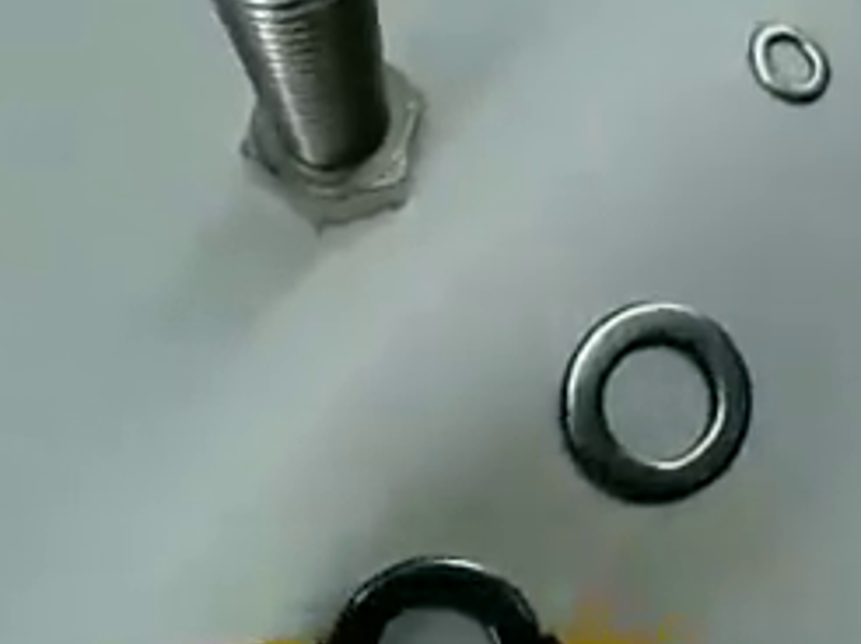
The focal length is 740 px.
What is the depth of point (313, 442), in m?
0.13
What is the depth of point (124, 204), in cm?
13.6
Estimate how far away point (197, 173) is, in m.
0.14
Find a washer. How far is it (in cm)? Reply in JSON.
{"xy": [631, 330], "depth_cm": 13.3}
